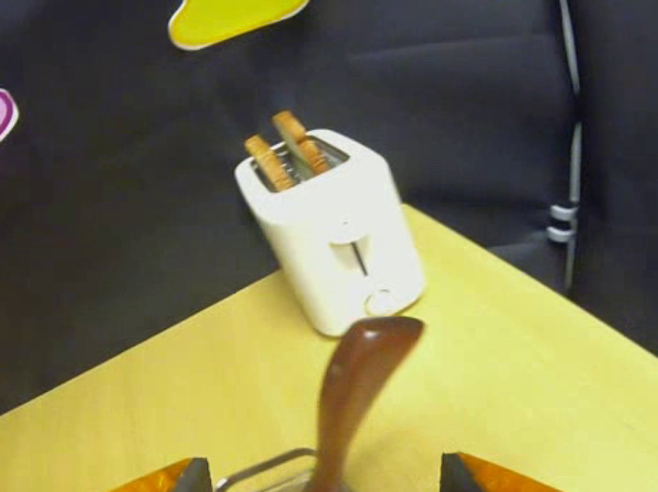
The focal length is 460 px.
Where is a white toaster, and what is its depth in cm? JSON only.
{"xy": [340, 233], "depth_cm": 36.7}
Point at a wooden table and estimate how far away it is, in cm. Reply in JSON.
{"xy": [604, 417], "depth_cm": 27.1}
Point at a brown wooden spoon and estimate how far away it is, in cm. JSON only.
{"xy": [350, 402], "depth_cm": 16.4}
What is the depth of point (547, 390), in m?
0.311
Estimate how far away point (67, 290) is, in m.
0.466
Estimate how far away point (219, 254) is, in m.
0.548
